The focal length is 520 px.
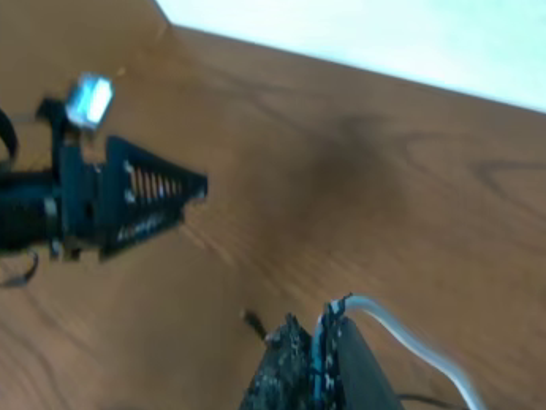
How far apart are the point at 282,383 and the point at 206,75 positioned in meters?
0.875

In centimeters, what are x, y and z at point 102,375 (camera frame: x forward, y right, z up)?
(65.4, -20.9, -20.9)

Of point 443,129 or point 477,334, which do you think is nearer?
point 477,334

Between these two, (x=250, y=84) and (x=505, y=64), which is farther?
(x=250, y=84)

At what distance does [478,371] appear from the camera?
485 millimetres

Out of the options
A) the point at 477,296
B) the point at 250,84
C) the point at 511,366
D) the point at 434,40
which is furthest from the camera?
the point at 250,84

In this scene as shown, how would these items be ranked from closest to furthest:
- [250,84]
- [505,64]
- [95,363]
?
1. [505,64]
2. [95,363]
3. [250,84]

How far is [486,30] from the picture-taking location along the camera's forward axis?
0.553 metres

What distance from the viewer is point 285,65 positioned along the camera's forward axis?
2.743 feet

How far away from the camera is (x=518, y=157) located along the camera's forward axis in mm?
583

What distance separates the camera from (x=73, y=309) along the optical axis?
73.1 cm

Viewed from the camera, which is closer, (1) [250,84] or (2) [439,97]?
(2) [439,97]

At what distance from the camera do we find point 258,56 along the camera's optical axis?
0.876m

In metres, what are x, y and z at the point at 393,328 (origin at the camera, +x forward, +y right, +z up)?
(0.522, 0.123, -0.124)

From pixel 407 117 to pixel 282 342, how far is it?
2.069ft

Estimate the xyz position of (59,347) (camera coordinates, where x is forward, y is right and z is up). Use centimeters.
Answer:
(70.5, -28.1, -18.8)

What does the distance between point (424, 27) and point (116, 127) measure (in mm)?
565

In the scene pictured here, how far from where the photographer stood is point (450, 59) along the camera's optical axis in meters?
0.629

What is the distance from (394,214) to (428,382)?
19.5 cm

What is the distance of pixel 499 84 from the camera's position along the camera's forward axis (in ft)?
2.008

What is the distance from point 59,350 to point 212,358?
23.4cm

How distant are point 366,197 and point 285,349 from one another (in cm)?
56.5

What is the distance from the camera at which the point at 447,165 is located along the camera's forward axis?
0.615 m
